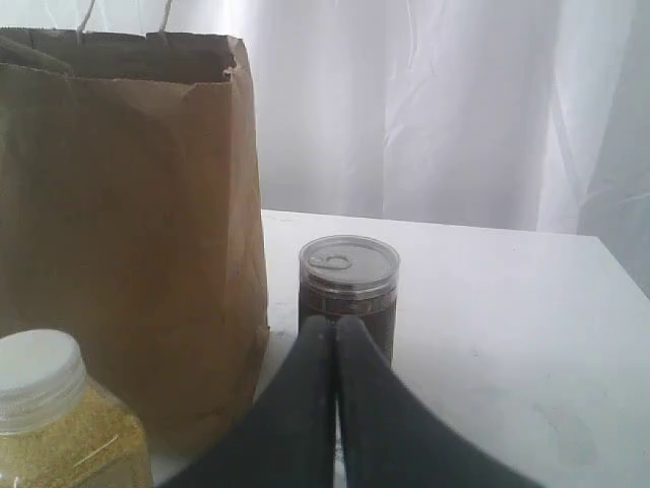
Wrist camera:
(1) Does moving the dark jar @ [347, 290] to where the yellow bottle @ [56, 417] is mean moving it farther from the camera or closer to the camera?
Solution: Closer
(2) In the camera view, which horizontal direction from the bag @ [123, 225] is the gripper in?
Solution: Right
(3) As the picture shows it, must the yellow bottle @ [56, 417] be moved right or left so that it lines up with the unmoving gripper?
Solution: Right
